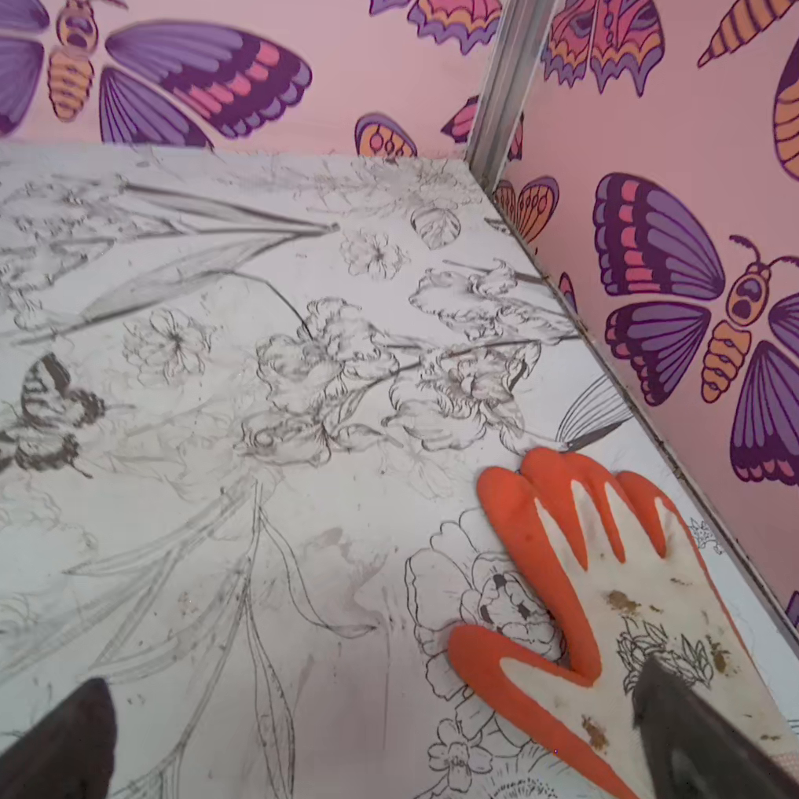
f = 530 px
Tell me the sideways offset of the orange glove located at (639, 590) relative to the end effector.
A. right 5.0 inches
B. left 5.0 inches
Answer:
A. right 5.0 inches
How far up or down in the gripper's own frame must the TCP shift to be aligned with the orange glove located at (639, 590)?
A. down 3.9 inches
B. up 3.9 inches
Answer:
A. down 3.9 inches
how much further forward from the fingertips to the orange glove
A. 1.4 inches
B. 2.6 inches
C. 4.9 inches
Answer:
C. 4.9 inches
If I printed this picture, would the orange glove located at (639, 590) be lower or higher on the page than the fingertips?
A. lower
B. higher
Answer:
B. higher
